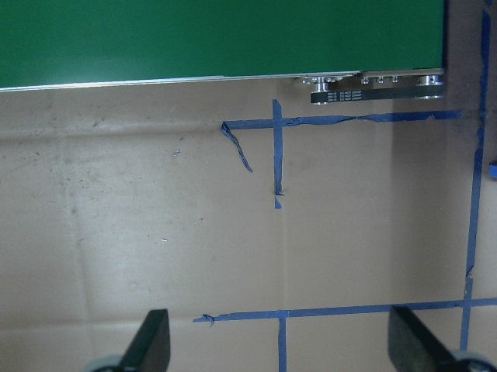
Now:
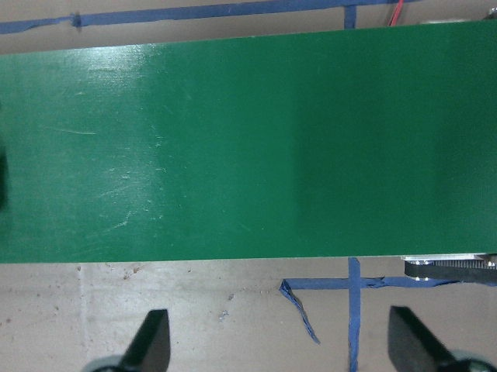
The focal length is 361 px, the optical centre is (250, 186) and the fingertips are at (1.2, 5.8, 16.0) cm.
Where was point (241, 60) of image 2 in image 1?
out of view
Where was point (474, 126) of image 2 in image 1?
out of view
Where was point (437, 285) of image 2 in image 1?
[339, 122]
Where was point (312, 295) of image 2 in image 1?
[246, 134]
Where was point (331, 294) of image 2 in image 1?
[261, 132]
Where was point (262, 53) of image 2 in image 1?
out of view
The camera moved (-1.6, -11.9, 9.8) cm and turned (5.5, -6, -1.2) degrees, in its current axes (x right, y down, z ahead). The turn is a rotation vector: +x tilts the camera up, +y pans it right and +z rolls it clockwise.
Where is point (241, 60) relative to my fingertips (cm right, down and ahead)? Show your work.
In image 1: out of view, so can't triangulate
Depth ≈ 24.2 cm
Right of the camera = (x − centre x) × depth / focal length = (241 − 250) × 24.2 / 361 = -0.6 cm
Down from the camera = (y − centre y) × depth / focal length = (60 − 186) × 24.2 / 361 = -8.4 cm
Offset = (right, down, depth) − fingertips = (-0.6, -8.4, 24.2) − (1.2, 5.8, 16.0) = (-1.8, -14.2, 8.2) cm
Between the fingers? no
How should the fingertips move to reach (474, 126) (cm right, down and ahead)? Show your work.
In image 1: out of view, so can't triangulate
Depth ≈ 23.5 cm
Right of the camera = (x − centre x) × depth / focal length = (474 − 250) × 23.5 / 361 = 14.6 cm
Down from the camera = (y − centre y) × depth / focal length = (126 − 186) × 23.5 / 361 = -3.9 cm
Offset = (right, down, depth) − fingertips = (14.6, -3.9, 23.5) − (1.2, 5.8, 16.0) = (13.4, -9.7, 7.5) cm
Between the fingers? no
